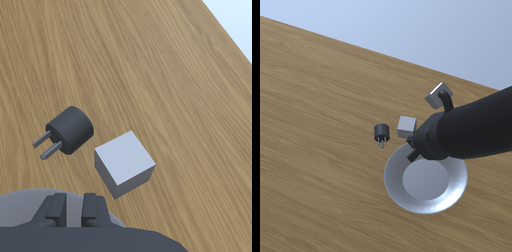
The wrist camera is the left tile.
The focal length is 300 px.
(1) Does the cube appear on the left or right relative to the tool tip? Answer in a sentence.
Solution: With respect to the fingers, the cube is located on the right.
(2) Does the plug appear on the left or right relative to the tool tip? Answer in a sentence.
Solution: With respect to the fingers, the plug is located on the left.
(3) How far must the end effector move forward until its tips are level with the cube in millimeters? Answer in a sentence.
Solution: Counting only the direction the gripper points, the cube is ahead of the jaw tips by 52 mm.
(4) Tell me the along-axis distance from the gripper's tips to the plug. [millimeters] Answer in a sentence.
Solution: Along where the gripper points, the separation between its tips and the plug is 69 mm.
